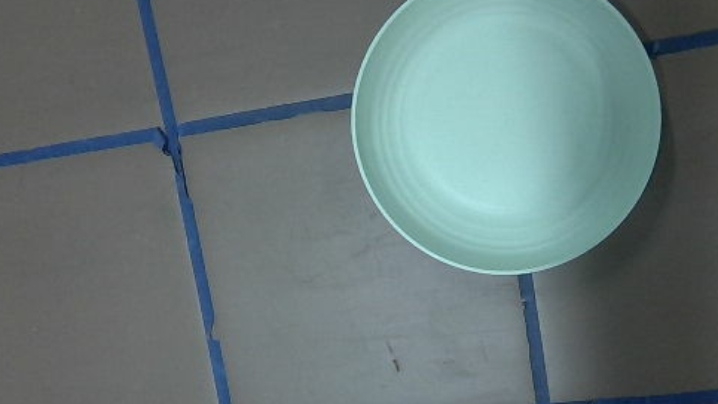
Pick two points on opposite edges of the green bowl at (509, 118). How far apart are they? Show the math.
Actual span ≈ 19.8 cm
Edges: (355, 142), (657, 96)
Span in the image = √((657 − 355)² + (142 − 96)²) = 305 px
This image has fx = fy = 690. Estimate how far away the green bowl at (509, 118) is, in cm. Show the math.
Depth = focal length × actual span ÷ span in the image = 690 × 19.8 ÷ 305 = 44.8 cm
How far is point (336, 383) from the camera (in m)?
0.516
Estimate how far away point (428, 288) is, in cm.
49.6
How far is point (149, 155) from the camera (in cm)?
51.4
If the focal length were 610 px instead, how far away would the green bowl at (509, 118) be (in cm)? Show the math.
Depth = focal length × actual span ÷ span in the image = 610 × 19.8 ÷ 305 = 39.6 cm
